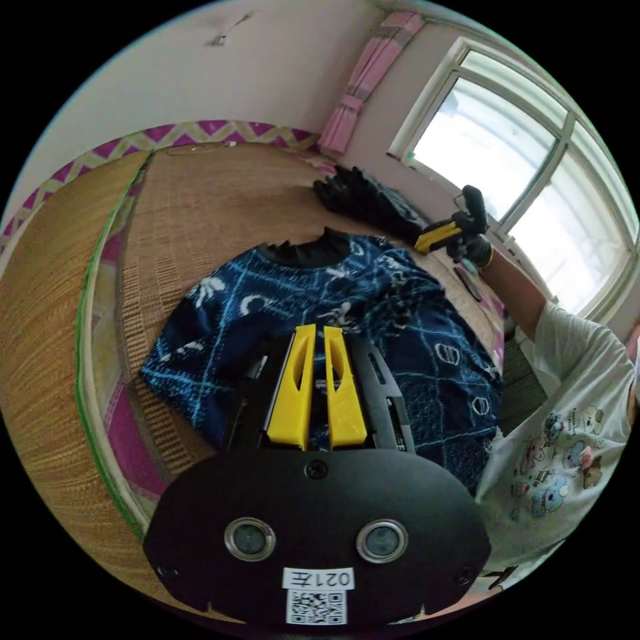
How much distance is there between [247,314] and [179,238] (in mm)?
255

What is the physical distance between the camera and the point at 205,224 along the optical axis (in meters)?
0.342

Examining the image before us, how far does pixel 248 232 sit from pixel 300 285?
0.194 meters

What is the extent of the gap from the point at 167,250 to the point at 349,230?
48.8 centimetres

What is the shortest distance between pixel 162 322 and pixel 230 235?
9.38 inches

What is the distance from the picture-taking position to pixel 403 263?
0.498 metres

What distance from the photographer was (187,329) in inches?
8.13

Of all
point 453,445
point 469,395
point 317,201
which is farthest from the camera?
point 317,201

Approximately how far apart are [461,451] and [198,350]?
0.479m

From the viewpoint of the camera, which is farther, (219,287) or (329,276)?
(329,276)

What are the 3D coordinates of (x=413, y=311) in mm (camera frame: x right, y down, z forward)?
(210, -37, 411)

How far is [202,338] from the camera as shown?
0.210 metres

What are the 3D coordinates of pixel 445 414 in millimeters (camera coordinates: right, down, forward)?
(232, 167, 291)

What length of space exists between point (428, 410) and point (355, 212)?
0.625m

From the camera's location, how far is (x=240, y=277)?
28.6cm

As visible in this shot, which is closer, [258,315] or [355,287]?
[258,315]

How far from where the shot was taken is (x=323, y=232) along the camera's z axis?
47.2cm

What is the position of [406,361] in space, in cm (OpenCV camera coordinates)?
(14.8, 6.1, 31.6)

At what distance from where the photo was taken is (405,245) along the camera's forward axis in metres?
0.640

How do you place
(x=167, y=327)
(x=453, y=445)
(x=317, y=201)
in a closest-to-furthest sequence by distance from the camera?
(x=167, y=327)
(x=453, y=445)
(x=317, y=201)

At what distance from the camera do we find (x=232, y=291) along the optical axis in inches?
10.56

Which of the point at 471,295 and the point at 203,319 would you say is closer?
the point at 203,319

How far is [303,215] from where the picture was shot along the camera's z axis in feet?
1.634
